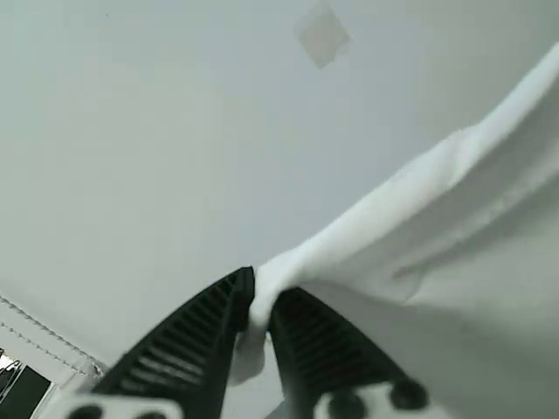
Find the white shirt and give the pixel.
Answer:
(419,218)

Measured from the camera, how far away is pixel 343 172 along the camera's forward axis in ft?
1.742

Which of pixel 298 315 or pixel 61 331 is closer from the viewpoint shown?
pixel 298 315

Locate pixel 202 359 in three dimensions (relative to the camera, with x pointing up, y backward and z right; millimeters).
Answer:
(-34, -91, -18)

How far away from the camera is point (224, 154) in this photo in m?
0.496

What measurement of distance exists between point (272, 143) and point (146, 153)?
0.156 metres

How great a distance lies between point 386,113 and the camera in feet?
1.676

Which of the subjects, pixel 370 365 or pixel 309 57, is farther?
pixel 309 57

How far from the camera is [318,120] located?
501mm

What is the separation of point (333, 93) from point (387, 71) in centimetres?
7.2

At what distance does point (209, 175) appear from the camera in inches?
19.75

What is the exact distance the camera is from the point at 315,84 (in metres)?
0.484

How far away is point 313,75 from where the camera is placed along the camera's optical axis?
480 mm

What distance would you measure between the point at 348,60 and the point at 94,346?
50.7 centimetres

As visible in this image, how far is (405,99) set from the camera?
19.94 inches

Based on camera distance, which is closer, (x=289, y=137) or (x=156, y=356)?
(x=156, y=356)

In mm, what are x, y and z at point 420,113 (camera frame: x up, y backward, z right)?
(127, -515, 185)

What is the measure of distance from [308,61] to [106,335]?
0.452 metres
